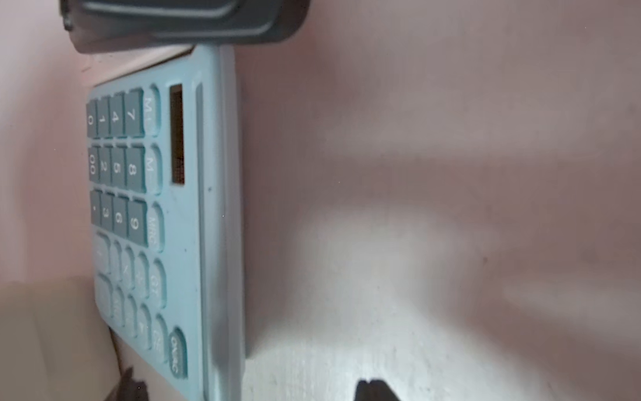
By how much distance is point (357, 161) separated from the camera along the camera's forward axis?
0.412ft

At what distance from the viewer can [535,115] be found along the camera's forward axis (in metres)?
0.100

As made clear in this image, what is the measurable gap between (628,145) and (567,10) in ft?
0.097

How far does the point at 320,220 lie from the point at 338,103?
3.7 centimetres

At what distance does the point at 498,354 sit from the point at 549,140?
5.2cm

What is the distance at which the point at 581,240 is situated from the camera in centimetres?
10.0

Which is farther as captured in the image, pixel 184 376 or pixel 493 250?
pixel 184 376

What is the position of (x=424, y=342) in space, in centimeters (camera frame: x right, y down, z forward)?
(2.9, 3.8, 12.3)

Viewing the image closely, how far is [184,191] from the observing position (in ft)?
0.406

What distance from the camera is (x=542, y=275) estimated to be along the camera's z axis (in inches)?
4.14

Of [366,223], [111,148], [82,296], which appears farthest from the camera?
[82,296]

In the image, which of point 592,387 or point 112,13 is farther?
point 592,387

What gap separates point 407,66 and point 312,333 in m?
0.090

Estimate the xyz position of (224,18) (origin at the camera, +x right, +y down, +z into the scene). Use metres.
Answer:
(-0.021, -0.036, 0.079)

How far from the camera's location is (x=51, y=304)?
0.196 meters

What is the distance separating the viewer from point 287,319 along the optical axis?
0.493ft

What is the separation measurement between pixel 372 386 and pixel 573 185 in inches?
2.44

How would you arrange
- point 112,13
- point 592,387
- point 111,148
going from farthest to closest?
1. point 111,148
2. point 592,387
3. point 112,13

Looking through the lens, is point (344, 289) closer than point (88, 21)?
No

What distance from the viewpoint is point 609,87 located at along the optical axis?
0.093m

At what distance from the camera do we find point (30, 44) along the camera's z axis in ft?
0.836

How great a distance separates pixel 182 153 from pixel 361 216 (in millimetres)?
62

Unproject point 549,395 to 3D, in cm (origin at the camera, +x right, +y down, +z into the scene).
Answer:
(5.4, 4.4, 10.8)
